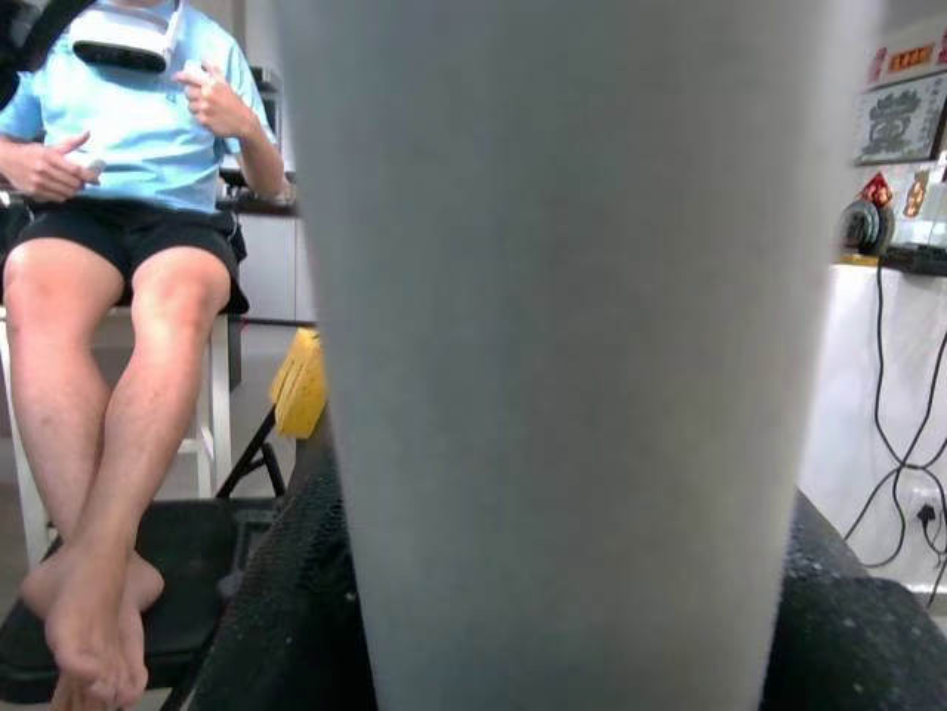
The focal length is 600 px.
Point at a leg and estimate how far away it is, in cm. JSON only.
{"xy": [182, 285], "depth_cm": 102.7}
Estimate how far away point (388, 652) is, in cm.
6.2
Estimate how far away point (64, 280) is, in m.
0.96
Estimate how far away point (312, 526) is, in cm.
6.5
